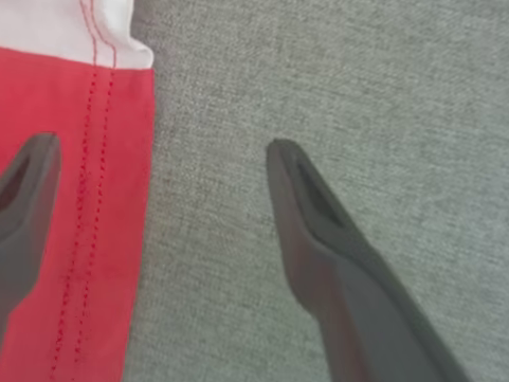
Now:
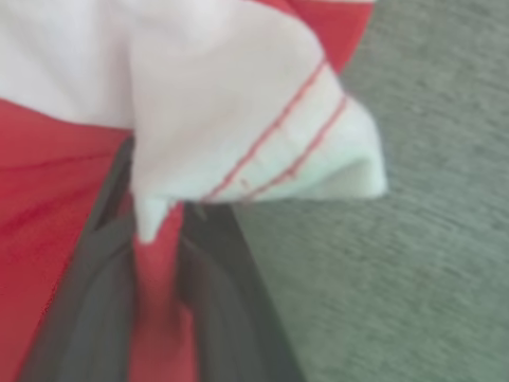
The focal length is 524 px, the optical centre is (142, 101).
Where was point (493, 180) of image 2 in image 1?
[357, 58]
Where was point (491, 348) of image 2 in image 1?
[375, 182]
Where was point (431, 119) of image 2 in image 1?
[310, 20]
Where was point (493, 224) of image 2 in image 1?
[362, 89]
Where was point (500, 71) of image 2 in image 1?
out of view
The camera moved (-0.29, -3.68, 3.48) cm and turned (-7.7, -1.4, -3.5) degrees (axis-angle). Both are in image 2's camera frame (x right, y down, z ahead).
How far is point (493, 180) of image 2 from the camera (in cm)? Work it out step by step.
Match in image 1: (357, 58)
Lens distortion: small
Without the rotation = (357, 58) rotated by (7.7, 1.4, 3.5) degrees = (381, -1)
Shift in y = -1 − 180 = -181 px
Pixels from centre = -1 − 101 = -102 px
Depth = (focal length × move down − pixels from centre × move ahead) / shift = (524 × (-3.68) − (-102) × 3.48) / (-181) = (-1928.32 − (-354.96)) / (-181) = -1573.36 / (-181) = 8.7 cm
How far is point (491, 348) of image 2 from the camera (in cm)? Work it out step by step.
Match in image 1: (375, 182)
Lens distortion: too large to triangulate
Estimated depth ≈ 8.9 cm
